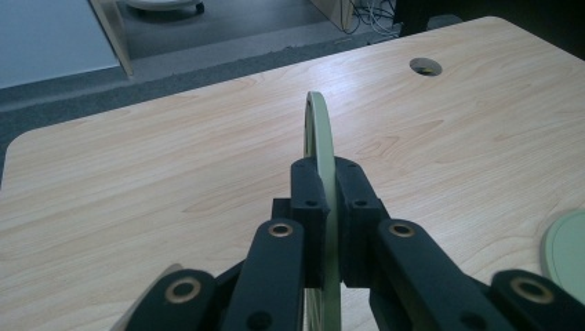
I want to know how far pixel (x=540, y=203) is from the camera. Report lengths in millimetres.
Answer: 305 mm
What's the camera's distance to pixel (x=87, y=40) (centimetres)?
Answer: 122.7 cm
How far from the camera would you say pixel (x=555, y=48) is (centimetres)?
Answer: 49.8 cm
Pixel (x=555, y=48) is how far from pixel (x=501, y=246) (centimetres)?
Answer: 42.9 cm
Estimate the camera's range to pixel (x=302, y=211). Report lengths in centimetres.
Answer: 7.8 cm
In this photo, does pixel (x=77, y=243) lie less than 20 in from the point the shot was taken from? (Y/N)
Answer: Y
